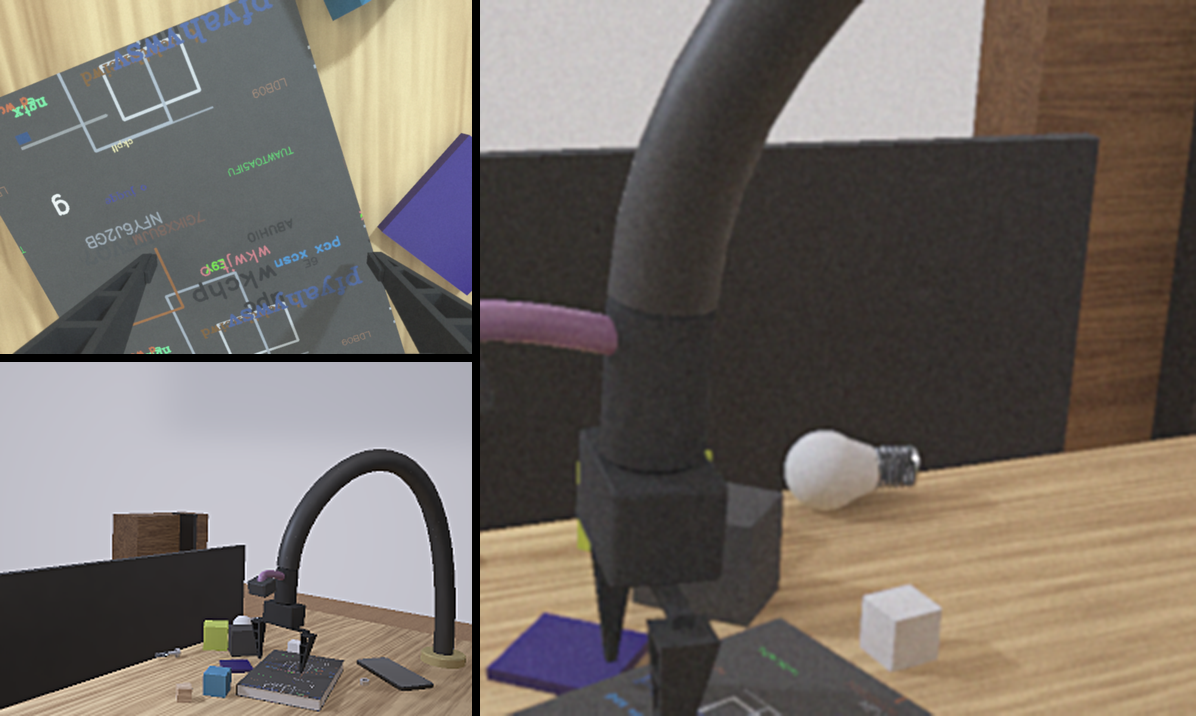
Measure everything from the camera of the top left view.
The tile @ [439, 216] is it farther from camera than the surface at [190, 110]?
Yes.
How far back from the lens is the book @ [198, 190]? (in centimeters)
16.2 centimeters.
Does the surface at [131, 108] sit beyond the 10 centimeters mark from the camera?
Yes.
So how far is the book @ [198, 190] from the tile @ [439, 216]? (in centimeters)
11.6 centimeters.
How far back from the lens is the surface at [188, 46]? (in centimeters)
14.7 centimeters.
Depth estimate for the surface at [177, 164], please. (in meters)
0.159 meters.
